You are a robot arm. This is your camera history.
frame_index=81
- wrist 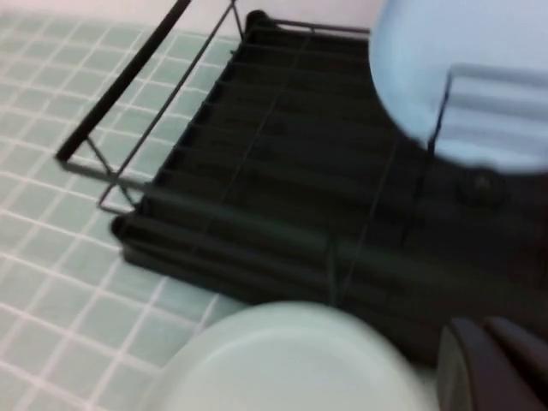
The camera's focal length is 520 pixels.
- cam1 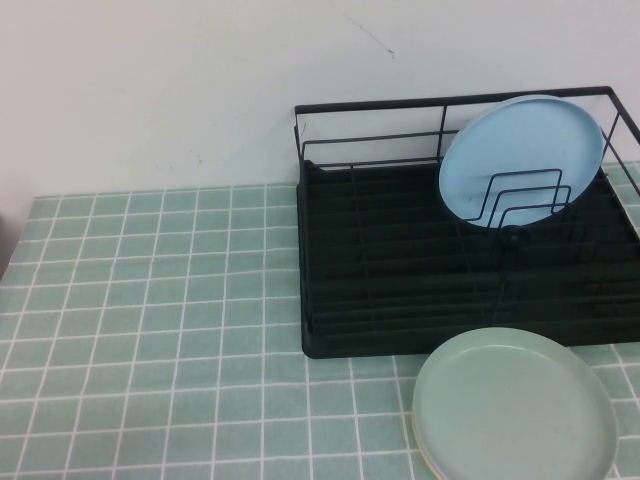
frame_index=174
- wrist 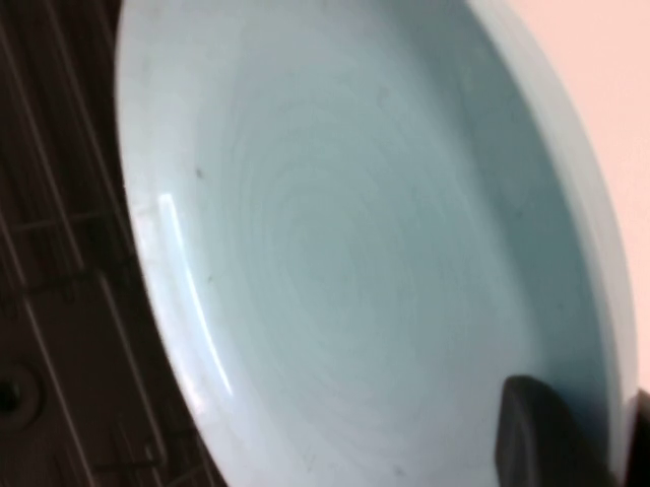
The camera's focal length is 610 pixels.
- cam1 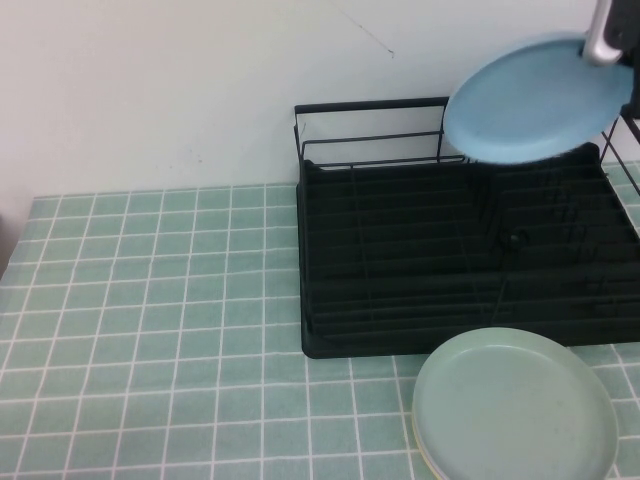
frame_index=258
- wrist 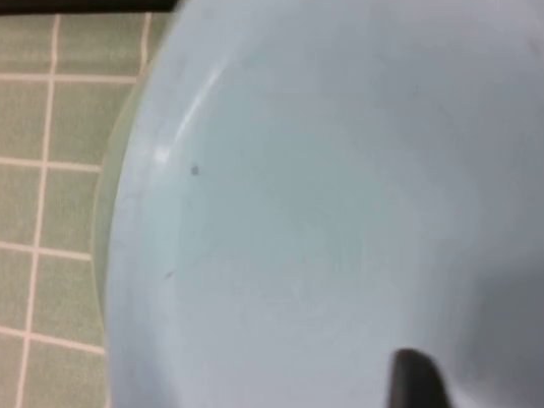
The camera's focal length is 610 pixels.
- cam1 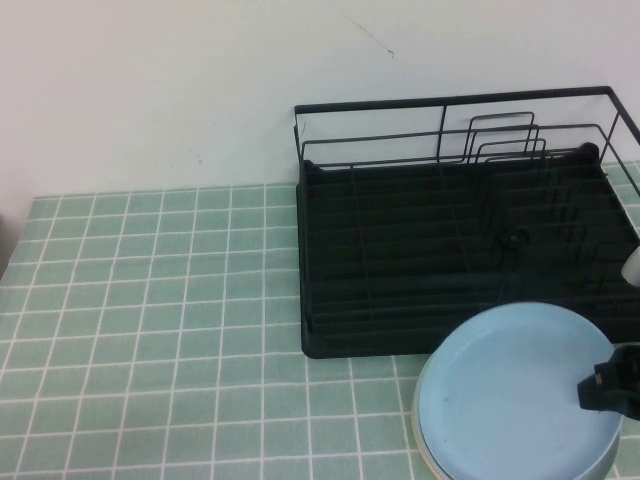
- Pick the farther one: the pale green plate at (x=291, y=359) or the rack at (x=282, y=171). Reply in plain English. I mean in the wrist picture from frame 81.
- The more distant is the rack.
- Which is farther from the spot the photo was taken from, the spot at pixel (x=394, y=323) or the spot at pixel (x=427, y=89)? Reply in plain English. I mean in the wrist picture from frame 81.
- That would be the spot at pixel (x=427, y=89).
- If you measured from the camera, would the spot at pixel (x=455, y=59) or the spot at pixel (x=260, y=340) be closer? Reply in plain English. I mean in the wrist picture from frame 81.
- The nearer one is the spot at pixel (x=260, y=340).
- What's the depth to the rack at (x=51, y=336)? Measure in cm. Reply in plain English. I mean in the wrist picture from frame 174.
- Roughly 34.0 cm.
